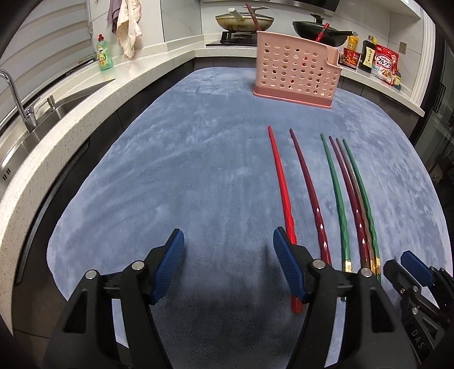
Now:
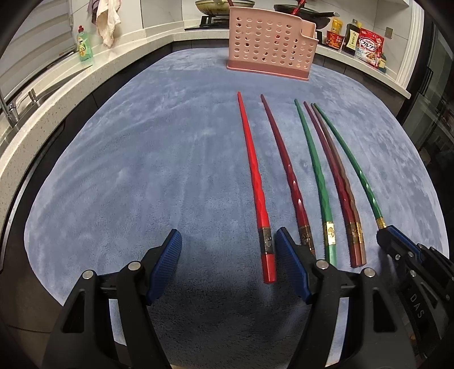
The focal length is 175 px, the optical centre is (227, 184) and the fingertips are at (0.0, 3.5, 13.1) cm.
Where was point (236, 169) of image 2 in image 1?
[272, 212]
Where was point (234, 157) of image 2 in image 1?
[269, 199]
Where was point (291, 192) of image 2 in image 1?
[318, 233]
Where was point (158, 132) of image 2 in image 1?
[195, 168]
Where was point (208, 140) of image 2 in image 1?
[245, 181]
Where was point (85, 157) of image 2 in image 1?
[117, 185]
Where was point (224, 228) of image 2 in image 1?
[261, 268]
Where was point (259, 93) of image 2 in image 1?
[288, 127]
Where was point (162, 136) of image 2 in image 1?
[199, 173]
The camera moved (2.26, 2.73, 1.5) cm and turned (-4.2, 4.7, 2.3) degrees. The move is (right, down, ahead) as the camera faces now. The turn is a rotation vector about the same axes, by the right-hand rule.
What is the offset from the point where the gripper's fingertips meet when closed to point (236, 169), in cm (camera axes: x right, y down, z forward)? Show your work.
Same point in image 1: (272, 212)
Lens distortion: small
With the camera's turn undone = (272, 212) rotated by (4.2, -4.7, -2.3) degrees = (257, 197)
Disparity in y = 197 - 169 = 28 px
Pixels from centre = 197 - 184 = 13 px
Depth = (focal length × move down - pixels from centre × move ahead) / disparity = (175 × 2.73 - 13 × 1.5) / 28 = (477.75 - 19.5) / 28 = 458.25 / 28 = 16.4 cm
Right of the camera = (x - centre x) × depth / focal length = (236 - 227) × 16.4 / 175 = 0.8 cm
Down from the camera = (y - centre y) × depth / focal length = (169 - 184) × 16.4 / 175 = -1.4 cm
Offset = (right, down, depth) - fingertips = (0.8, -1.4, 16.4) - (0.0, 3.5, 13.1) = (0.8, -4.9, 3.3) cm
Between the fingers? no
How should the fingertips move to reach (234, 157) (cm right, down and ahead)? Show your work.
Same point in image 1: (269, 199)
Lens distortion: small
With the camera's turn undone = (269, 199) rotated by (4.2, -4.7, -2.3) degrees = (254, 185)
Disparity in y = 185 - 157 = 28 px
Pixels from centre = 185 - 184 = 1 px
Depth = (focal length × move down - pixels from centre × move ahead) / disparity = (175 × 2.73 - 1 × 1.5) / 28 = (477.75 - 1.5) / 28 = 476.25 / 28 = 17.0 cm
Right of the camera = (x - centre x) × depth / focal length = (234 - 227) × 17.0 / 175 = 0.7 cm
Down from the camera = (y - centre y) × depth / focal length = (157 - 184) × 17.0 / 175 = -2.6 cm
Offset = (right, down, depth) - fingertips = (0.7, -2.6, 17.0) - (0.0, 3.5, 13.1) = (0.7, -6.1, 3.9) cm
Between the fingers? no
